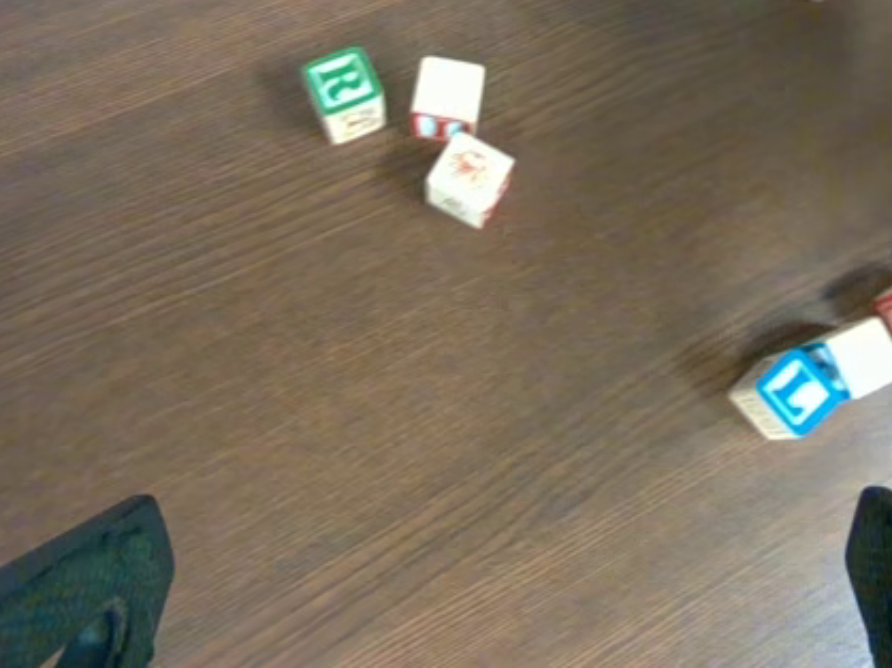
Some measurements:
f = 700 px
The pale block at 472,173 — how far ahead of the fingertips along the approach axis?
A: 34.4 cm
B: 24.3 cm
B
Q: lateral offset of the pale block at 472,173 from the end effector's fingertips.
Left by 1.9 cm.
